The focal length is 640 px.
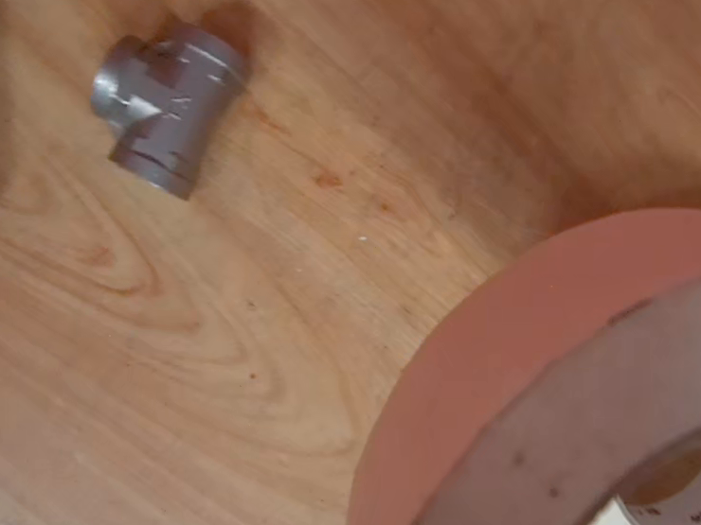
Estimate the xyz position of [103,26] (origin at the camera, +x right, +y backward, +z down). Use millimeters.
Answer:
(-79, -217, -73)

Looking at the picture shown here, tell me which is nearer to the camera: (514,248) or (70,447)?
(70,447)

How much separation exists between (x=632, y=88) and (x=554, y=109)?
36mm

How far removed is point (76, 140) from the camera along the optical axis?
0.22 meters

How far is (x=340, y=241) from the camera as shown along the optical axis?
23.0 cm

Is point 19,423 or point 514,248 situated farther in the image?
point 514,248

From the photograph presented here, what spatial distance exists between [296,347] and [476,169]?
9.1cm

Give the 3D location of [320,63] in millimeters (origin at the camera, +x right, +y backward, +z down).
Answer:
(-9, -227, -66)

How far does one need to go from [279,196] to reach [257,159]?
0.046 ft

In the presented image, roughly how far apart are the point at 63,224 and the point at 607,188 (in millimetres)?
198

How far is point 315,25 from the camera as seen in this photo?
0.23 metres

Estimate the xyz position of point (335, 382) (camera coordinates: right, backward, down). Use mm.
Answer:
(-4, -231, 40)

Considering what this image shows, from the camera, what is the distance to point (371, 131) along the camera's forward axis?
231 mm

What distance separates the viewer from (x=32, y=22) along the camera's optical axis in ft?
0.70

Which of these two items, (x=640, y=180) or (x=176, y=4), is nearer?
(x=176, y=4)

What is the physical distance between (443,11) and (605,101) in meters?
0.07

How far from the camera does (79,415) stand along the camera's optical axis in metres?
0.22

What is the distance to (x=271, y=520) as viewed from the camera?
229 mm

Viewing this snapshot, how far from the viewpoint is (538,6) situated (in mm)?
239

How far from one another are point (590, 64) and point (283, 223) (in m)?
0.13

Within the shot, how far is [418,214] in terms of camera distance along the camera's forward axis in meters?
0.23
